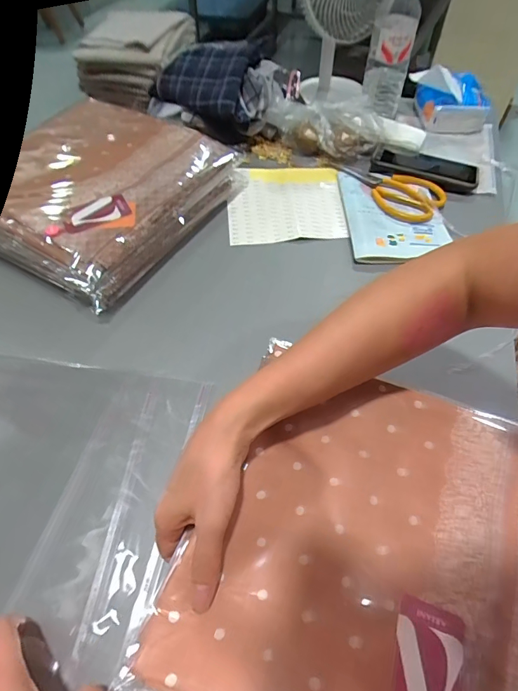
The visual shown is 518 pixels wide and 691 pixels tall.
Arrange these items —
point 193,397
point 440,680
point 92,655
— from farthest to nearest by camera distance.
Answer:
point 193,397 > point 92,655 > point 440,680

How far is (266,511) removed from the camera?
1.052 ft

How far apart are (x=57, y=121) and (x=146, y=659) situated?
0.699 metres

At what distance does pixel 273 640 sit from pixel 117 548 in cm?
16.2

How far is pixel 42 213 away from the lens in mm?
488

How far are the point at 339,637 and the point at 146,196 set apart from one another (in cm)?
49.9

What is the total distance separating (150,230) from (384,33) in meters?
0.525

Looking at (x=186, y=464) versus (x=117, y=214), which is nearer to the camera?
(x=186, y=464)

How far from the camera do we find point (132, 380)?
0.446 meters

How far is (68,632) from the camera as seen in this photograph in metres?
0.321

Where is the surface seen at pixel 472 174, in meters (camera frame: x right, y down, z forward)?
(0.370, -0.297, 0.695)

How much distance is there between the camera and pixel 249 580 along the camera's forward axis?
0.296 m

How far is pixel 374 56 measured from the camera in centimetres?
69.3

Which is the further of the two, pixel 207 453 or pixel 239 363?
pixel 239 363

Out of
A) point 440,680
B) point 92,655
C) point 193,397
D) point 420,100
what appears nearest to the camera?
point 440,680

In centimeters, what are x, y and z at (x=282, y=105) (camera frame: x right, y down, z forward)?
(3.8, -39.7, 66.4)

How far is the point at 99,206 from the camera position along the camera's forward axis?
0.503 meters

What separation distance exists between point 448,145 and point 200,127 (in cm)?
43.6

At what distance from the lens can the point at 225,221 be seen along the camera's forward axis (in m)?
0.618

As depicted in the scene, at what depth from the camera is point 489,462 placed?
1.135 ft

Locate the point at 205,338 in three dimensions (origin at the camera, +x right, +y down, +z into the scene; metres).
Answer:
(-0.085, -0.012, 0.641)

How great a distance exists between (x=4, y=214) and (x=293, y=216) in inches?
14.91

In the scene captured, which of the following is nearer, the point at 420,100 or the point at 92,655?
the point at 92,655
